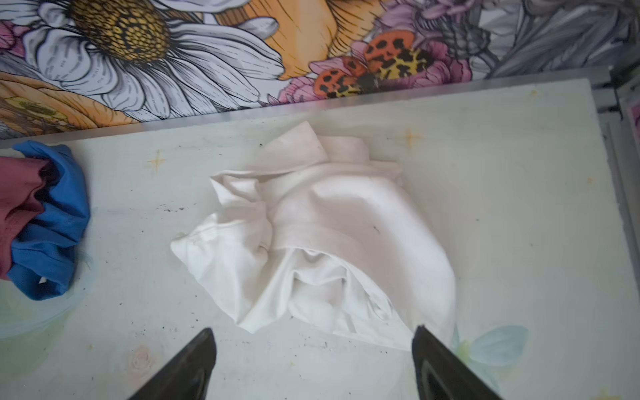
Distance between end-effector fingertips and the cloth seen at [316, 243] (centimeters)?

9.4 centimeters in a straight line.

